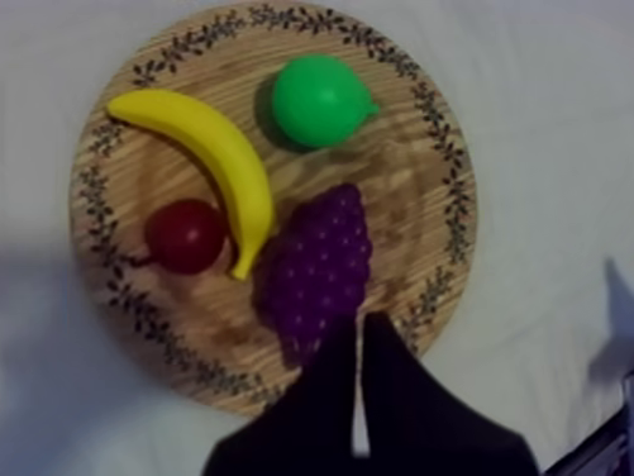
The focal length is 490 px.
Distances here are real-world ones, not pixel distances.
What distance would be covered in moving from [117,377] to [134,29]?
27.8 cm

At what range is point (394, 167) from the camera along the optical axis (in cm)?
40.6

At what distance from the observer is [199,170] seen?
361mm

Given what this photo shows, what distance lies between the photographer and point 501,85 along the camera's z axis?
46.3cm

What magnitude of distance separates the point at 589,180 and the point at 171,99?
16.94 inches

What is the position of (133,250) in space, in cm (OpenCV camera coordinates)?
(-13.2, 0.8, 33.5)

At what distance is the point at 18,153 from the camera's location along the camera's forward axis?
0.325m

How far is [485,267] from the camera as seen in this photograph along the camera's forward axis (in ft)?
1.385

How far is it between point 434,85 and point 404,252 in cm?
15.9

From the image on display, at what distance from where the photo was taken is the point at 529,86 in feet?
1.555

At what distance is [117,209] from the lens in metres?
0.334

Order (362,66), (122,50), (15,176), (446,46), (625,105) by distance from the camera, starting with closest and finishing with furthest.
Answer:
(15,176) → (122,50) → (362,66) → (446,46) → (625,105)

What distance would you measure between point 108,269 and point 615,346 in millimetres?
502

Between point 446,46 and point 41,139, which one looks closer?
point 41,139

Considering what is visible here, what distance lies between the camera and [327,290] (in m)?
0.329

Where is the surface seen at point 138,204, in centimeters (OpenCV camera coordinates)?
(-13.1, -2.4, 34.1)

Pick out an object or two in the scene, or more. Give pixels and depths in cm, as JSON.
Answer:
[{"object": "round wooden board", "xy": [415, 165], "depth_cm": 40.8}, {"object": "green pear", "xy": [318, 100], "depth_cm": 33.8}, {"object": "grapes", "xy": [313, 266], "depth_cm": 33.0}]
